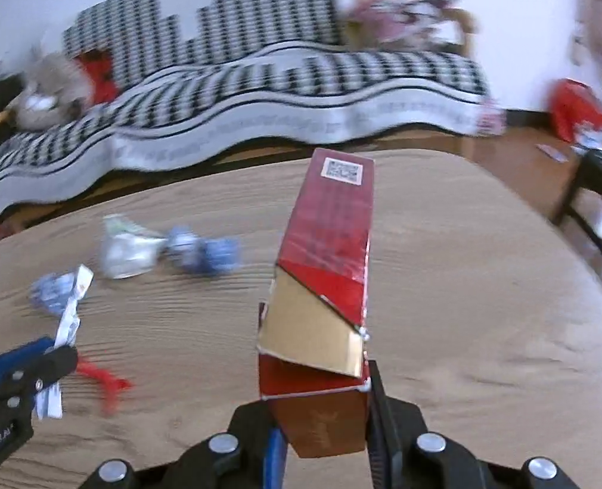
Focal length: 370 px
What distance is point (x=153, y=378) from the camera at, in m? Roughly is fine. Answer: 0.26 m
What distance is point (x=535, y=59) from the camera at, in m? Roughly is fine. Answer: 1.50 m
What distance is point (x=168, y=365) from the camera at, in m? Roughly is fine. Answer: 0.27 m
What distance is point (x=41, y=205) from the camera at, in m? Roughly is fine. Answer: 0.97 m
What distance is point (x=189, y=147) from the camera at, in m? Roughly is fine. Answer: 0.93 m
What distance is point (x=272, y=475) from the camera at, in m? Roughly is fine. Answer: 0.07 m
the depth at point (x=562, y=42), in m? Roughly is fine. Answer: 1.42 m
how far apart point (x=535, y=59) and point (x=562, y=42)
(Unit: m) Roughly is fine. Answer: 0.24 m
